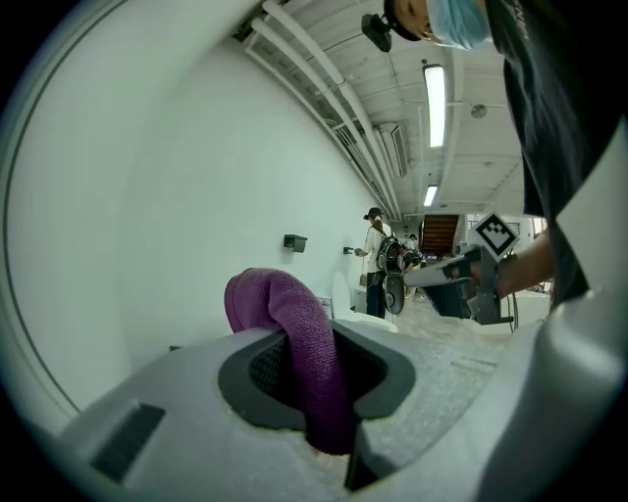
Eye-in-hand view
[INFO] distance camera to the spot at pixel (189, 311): 640 mm
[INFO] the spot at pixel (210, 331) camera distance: 725 mm
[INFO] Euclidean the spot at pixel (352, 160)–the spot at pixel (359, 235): 1316 mm
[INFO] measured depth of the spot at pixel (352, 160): 2118 mm
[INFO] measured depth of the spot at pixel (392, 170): 2442 mm
